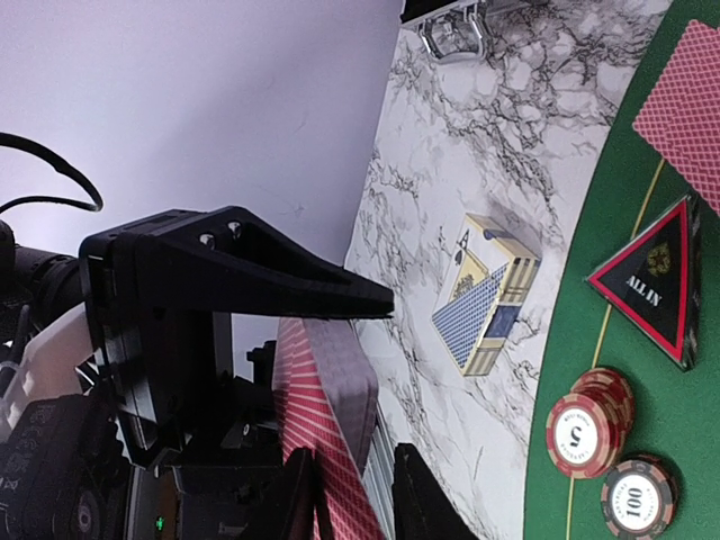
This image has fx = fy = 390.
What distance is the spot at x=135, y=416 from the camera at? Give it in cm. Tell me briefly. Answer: Approximately 12.6 centimetres.
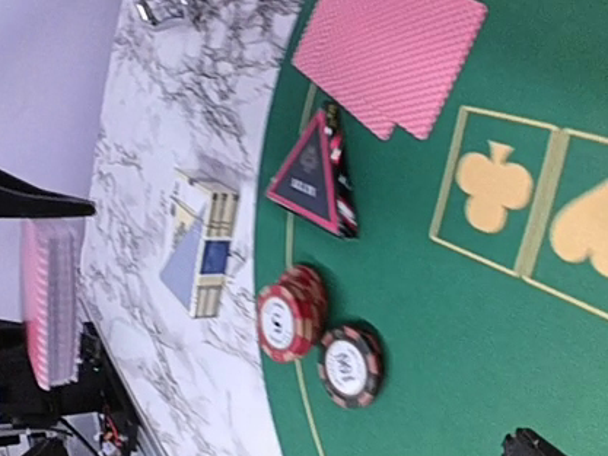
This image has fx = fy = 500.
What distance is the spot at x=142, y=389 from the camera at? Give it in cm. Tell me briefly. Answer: Approximately 46.8 centimetres.
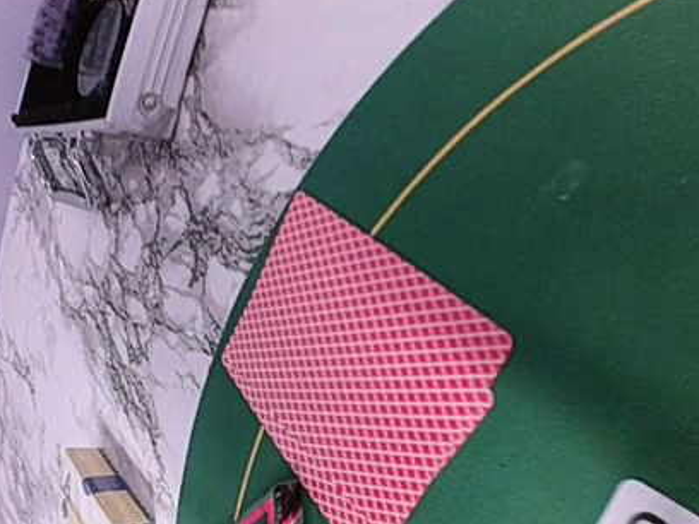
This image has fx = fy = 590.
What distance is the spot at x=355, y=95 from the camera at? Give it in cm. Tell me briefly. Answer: Approximately 17.8 centimetres.
